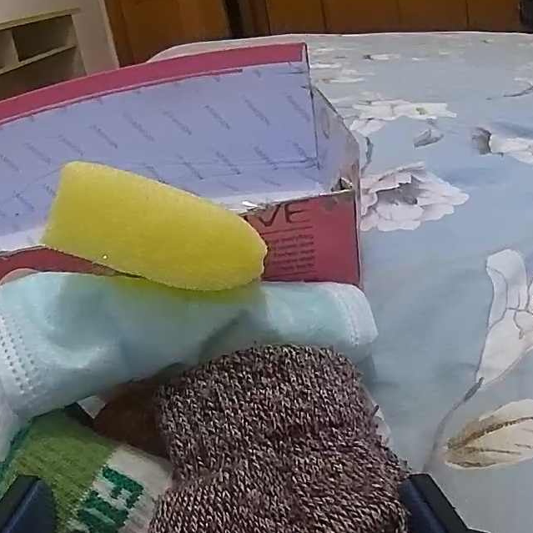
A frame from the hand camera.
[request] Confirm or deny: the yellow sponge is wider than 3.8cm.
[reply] No
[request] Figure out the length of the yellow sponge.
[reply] 5.7cm
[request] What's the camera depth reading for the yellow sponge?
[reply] 12.4cm
